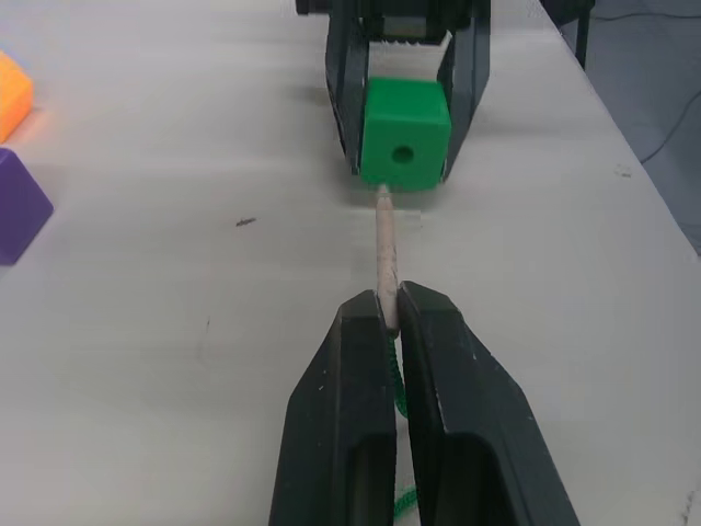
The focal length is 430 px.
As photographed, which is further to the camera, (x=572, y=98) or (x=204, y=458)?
(x=572, y=98)

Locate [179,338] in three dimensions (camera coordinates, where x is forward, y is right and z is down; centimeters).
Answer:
(12.9, -5.1, 2.3)

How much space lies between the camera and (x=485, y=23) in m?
0.155

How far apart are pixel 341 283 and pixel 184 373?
0.176 feet

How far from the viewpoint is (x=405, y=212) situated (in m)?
0.158

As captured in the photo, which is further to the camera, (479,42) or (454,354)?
(479,42)

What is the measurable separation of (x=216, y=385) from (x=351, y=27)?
0.131 metres

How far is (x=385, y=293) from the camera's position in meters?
0.098

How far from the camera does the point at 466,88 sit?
149 mm

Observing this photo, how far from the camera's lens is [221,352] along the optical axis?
0.414 feet

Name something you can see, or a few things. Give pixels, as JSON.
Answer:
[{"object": "lace", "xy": [386, 248]}]

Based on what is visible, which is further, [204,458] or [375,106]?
[375,106]

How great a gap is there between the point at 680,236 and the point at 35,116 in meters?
0.283

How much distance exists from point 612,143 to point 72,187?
0.230 m

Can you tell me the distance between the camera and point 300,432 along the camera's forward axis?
0.063 meters

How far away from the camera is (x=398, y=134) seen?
14.0 cm

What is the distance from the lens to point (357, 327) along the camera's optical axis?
0.076 m

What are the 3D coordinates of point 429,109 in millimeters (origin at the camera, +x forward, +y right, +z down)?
(140, 26, -50)
